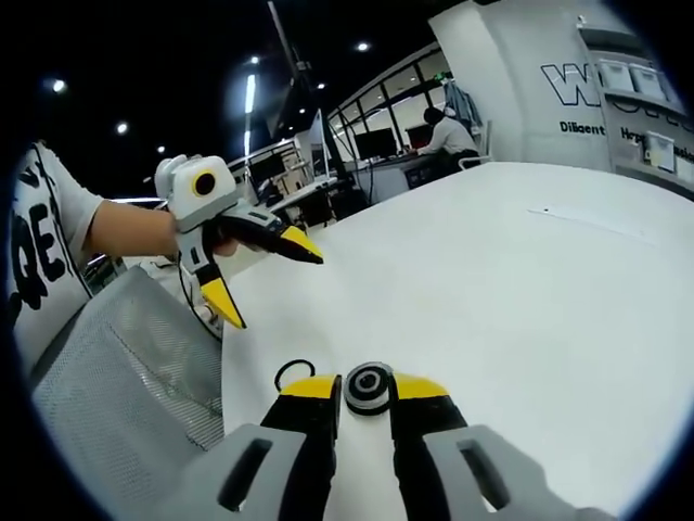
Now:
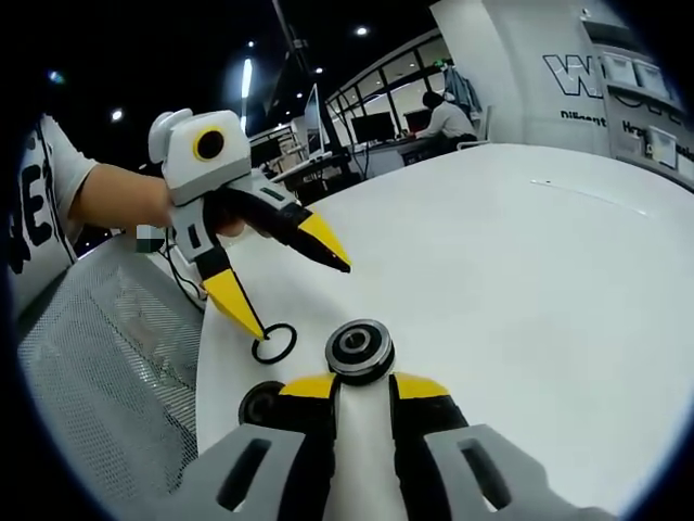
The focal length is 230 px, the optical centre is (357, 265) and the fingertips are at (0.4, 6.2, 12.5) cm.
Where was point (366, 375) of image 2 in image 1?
[377, 408]
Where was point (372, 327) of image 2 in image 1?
[380, 368]
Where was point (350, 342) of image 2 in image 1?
[363, 382]
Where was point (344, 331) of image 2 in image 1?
[358, 372]
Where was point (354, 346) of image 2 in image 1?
[367, 386]
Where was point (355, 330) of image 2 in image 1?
[367, 372]
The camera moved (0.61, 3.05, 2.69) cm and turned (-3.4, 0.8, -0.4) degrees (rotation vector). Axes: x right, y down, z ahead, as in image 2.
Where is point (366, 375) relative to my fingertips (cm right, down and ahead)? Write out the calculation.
Match in image 1: (377, 408)
Lens distortion: too large to triangulate
Depth by eye ~ 11.9 cm
Right of the camera ~ 0.5 cm
Down from the camera ~ 6.2 cm
Offset = (right, down, depth) - fingertips = (0.5, 6.2, 11.9) - (0.4, 6.2, 12.5) = (0.1, 0.0, -0.6) cm
Would the fingertips close on that exact spot? yes
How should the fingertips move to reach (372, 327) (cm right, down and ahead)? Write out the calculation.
Match in image 1: (380, 368)
Lens distortion: too large to triangulate
Depth by eye ~ 13.9 cm
Right of the camera = (x - centre x) * depth / focal length = (372 - 357) * 13.9 / 230 = 0.9 cm
Down from the camera = (y - centre y) * depth / focal length = (327 - 265) * 13.9 / 230 = 3.7 cm
Offset = (right, down, depth) - fingertips = (0.9, 3.7, 13.9) - (0.4, 6.2, 12.5) = (0.5, -2.5, 1.4) cm
Would the fingertips close on that exact spot? no
